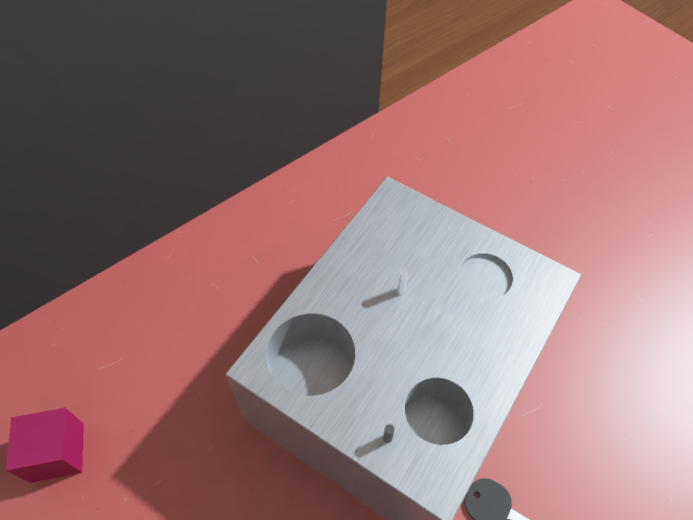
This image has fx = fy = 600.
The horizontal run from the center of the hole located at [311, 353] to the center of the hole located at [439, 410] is 7.1 centimetres.
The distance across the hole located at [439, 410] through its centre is 3.4 centimetres.
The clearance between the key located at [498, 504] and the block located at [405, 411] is 0.4 centimetres.
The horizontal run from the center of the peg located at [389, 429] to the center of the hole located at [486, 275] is 10.8 centimetres.
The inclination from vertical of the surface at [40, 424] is 90 degrees.
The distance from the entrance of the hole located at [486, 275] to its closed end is 0.3 centimetres.
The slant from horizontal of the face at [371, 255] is 0 degrees.
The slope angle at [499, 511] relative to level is 0 degrees.
